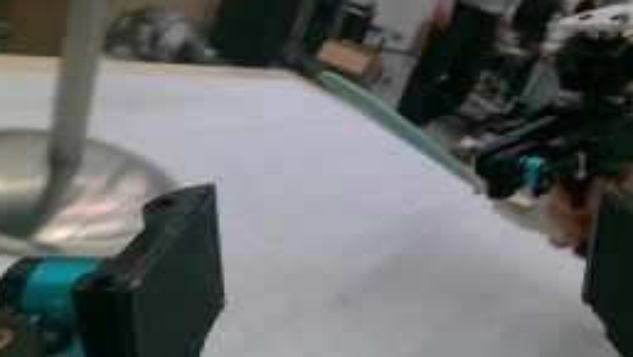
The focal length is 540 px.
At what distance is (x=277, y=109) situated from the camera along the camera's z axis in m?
0.616

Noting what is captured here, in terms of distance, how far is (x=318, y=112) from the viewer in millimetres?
664

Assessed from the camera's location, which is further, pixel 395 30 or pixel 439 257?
pixel 395 30

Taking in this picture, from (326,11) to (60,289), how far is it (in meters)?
3.781

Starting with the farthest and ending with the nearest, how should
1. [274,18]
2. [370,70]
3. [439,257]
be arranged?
1. [370,70]
2. [274,18]
3. [439,257]

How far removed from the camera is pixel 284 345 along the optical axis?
264mm

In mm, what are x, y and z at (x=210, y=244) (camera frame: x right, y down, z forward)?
(-18, 12, 93)

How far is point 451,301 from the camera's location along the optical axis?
35.7cm

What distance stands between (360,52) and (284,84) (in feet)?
7.609

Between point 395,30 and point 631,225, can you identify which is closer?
point 631,225

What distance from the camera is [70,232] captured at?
28.3cm

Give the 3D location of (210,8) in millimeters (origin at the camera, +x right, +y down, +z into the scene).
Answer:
(-623, -1012, 3264)

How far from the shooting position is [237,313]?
27.5 centimetres

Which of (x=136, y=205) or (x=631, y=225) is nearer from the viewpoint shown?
(x=631, y=225)

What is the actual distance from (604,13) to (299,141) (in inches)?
12.00

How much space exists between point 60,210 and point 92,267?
0.239 meters

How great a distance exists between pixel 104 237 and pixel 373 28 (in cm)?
381.8

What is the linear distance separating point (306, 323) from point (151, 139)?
21.9cm

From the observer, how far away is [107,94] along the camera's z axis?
18.98 inches

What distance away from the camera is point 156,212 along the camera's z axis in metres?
0.087

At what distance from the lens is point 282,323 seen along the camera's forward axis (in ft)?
0.913

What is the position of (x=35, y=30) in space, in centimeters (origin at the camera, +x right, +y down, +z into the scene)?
(-104.8, -55.3, 208.7)

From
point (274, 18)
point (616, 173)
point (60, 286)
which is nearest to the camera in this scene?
point (60, 286)
